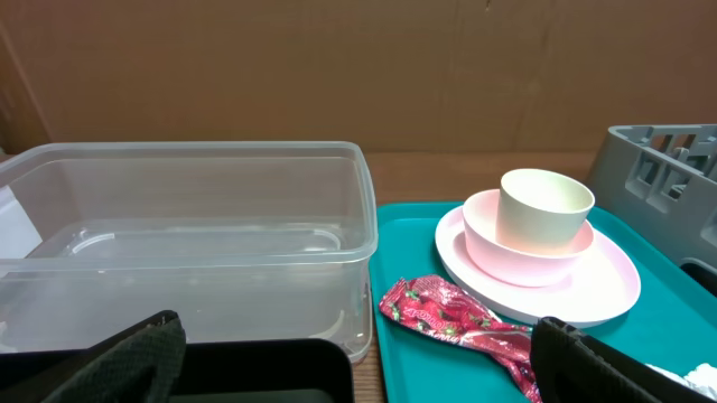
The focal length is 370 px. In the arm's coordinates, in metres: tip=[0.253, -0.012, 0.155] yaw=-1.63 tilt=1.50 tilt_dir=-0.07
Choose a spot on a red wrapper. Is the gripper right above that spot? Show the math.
Red wrapper: at (427, 303)
Going straight down, the gripper lands: below the image
Gap right in the image ~ 0.062 m
Gap up in the image ~ 0.149 m
Image right, in the arm's axes = (cos(yaw), sin(yaw)) = (cos(-1.63), sin(-1.63)) = (-0.059, -0.998)
Image up, in the arm's axes = (-sin(yaw), cos(yaw)) = (0.998, -0.059)
Move = gap right * image right + gap up * image up = 0.062 * (-0.059, -0.998) + 0.149 * (0.998, -0.059) = (0.145, -0.071) m
Goal = tip + move = (0.253, -0.012) + (0.145, -0.071) = (0.398, -0.083) m
Distance to move = sqrt(0.145**2 + (-0.071)**2) = 0.161 m
Lined up (within 0.02 m)? 0.161 >= 0.02, so no
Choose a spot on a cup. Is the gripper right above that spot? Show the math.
Cup: at (553, 191)
Going straight down, the gripper lands: below the image
Gap right in the image ~ 0.183 m
Gap up in the image ~ 0.226 m
Image right, in the arm's axes = (cos(yaw), sin(yaw)) = (cos(-1.63), sin(-1.63)) = (-0.059, -0.998)
Image up, in the arm's axes = (-sin(yaw), cos(yaw)) = (0.998, -0.059)
Move = gap right * image right + gap up * image up = 0.183 * (-0.059, -0.998) + 0.226 * (0.998, -0.059) = (0.215, -0.196) m
Goal = tip + move = (0.253, -0.012) + (0.215, -0.196) = (0.468, -0.208) m
Distance to move = sqrt(0.215**2 + (-0.196)**2) = 0.291 m
Lined up (within 0.02 m)? 0.291 >= 0.02, so no
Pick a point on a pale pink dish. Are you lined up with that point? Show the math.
Pale pink dish: at (594, 296)
Going straight down, the gripper lands: below the image
Gap right in the image ~ 0.215 m
Gap up in the image ~ 0.170 m
Image right, in the arm's axes = (cos(yaw), sin(yaw)) = (cos(-1.63), sin(-1.63)) = (-0.059, -0.998)
Image up, in the arm's axes = (-sin(yaw), cos(yaw)) = (0.998, -0.059)
Move = gap right * image right + gap up * image up = 0.215 * (-0.059, -0.998) + 0.170 * (0.998, -0.059) = (0.157, -0.225) m
Goal = tip + move = (0.253, -0.012) + (0.157, -0.225) = (0.410, -0.237) m
Distance to move = sqrt(0.157**2 + (-0.225)**2) = 0.274 m
Lined up (within 0.02 m)? 0.274 >= 0.02, so no
